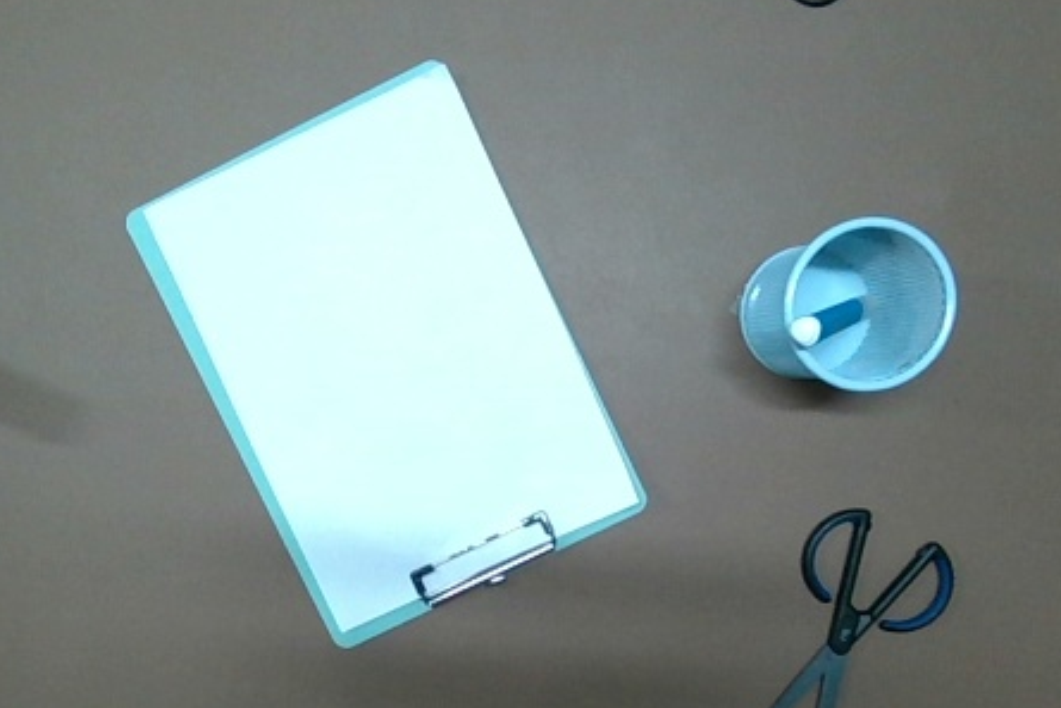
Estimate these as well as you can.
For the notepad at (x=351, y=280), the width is 22.0 centimeters.
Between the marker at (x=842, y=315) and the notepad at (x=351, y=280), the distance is 30.1 centimeters.
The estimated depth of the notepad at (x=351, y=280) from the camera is 57.9 centimeters.
